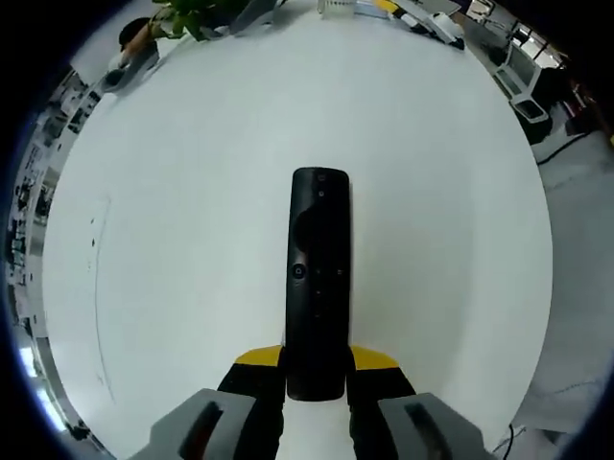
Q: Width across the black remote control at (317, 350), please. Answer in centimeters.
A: 3.3 cm, roughly.
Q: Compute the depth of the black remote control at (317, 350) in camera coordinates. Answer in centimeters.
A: Somewhere near 9.9 cm.
